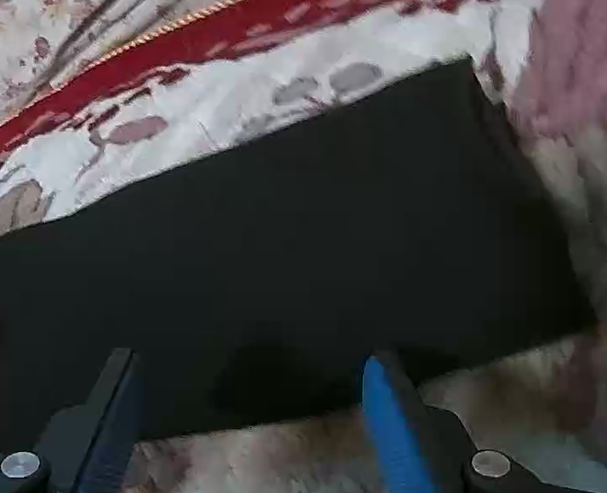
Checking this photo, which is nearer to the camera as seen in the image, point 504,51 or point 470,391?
point 470,391

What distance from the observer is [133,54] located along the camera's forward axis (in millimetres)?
432

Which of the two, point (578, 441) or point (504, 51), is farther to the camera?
point (504, 51)

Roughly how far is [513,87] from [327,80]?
0.10 metres

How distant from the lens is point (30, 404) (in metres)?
0.19

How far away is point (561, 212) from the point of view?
0.511ft

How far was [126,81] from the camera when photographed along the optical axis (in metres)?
0.39

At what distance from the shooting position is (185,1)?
1.398ft

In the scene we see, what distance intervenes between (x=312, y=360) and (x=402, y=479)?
2.54 inches

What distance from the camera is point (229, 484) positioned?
0.484ft

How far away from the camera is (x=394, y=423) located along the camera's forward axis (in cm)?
9.8

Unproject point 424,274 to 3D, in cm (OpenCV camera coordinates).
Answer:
(3.4, 0.8, 14.5)

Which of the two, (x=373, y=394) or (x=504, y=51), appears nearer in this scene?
(x=373, y=394)

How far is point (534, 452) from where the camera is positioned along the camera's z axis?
0.12 metres

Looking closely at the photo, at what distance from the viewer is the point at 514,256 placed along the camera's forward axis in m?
0.13

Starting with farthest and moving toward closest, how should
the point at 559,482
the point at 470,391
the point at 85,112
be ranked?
the point at 85,112, the point at 470,391, the point at 559,482

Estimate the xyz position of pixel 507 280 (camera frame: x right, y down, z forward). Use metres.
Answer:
(0.055, 0.009, 0.134)

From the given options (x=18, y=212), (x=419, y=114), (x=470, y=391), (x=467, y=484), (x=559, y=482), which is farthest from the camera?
(x=18, y=212)

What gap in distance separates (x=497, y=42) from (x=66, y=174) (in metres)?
0.27

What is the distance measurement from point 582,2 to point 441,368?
0.434ft

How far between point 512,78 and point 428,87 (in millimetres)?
64

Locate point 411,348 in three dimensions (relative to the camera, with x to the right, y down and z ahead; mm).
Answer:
(30, 28, 141)

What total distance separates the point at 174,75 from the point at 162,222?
187mm
